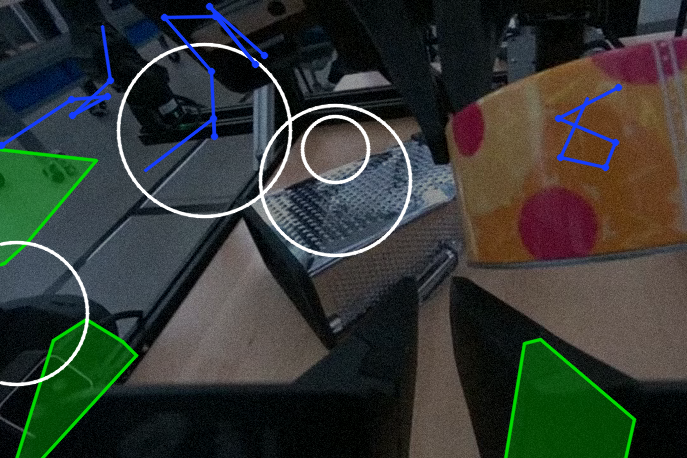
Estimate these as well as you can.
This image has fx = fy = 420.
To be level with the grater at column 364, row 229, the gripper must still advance 6.8 in.
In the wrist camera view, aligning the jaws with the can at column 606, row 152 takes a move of 0.9 in right and 1.7 in up.
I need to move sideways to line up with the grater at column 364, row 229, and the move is 1.4 in left.
